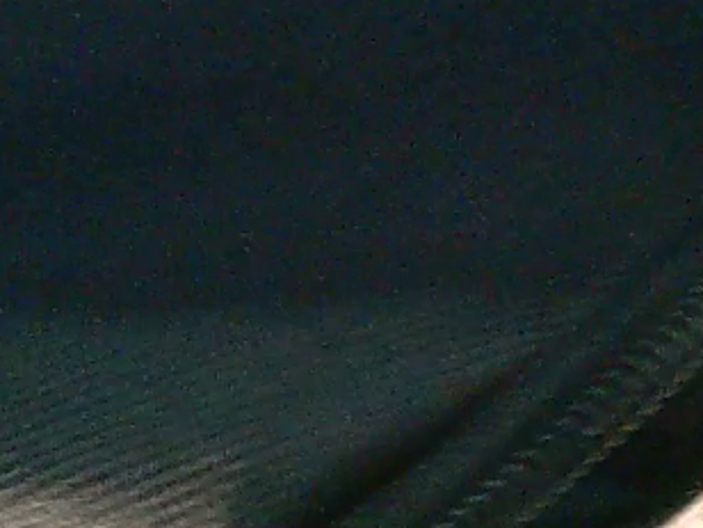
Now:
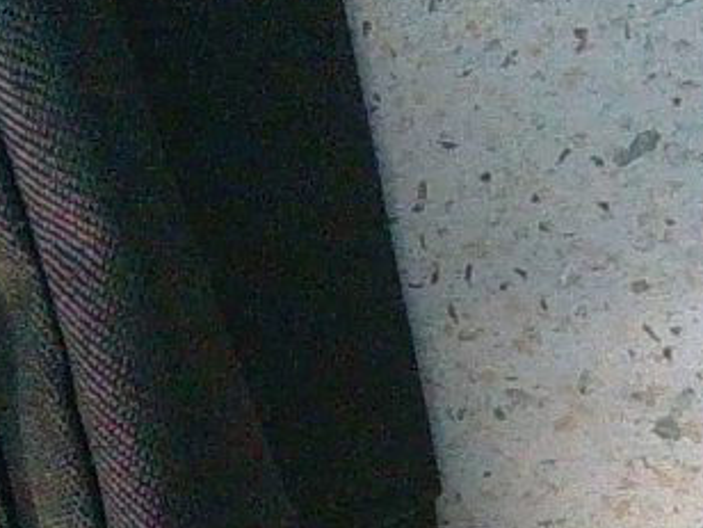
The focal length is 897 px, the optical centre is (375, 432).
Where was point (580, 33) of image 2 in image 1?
out of view
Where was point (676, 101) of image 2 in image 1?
out of view
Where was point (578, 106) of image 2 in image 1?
out of view
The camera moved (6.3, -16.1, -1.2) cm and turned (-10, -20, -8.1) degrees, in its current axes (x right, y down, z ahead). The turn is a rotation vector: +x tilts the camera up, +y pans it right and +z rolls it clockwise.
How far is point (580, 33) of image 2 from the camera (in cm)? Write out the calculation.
Same point in image 1: out of view, so can't triangulate
Estimated depth ≈ 14.2 cm
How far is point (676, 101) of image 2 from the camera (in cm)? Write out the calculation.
Same point in image 1: out of view, so can't triangulate
Estimated depth ≈ 13.6 cm
